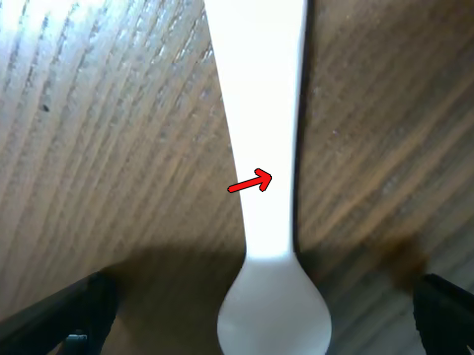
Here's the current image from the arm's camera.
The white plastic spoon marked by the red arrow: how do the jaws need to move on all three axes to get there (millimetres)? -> 3 millimeters right; 37 millimeters up; 2 millimeters forward
